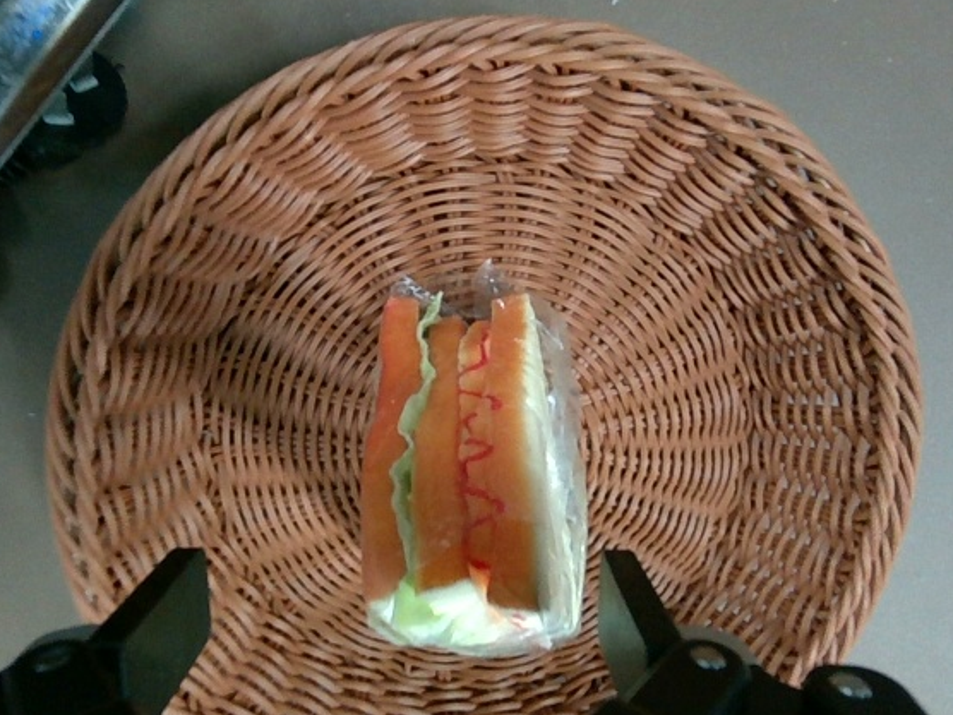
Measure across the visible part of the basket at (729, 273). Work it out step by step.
Physical size ≈ 28.4 cm
Edges: (52, 384), (919, 384)
Size in pixels = 919 − 52 = 867 px
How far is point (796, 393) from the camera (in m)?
0.253
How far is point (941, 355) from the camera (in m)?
0.289
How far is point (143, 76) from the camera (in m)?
0.238
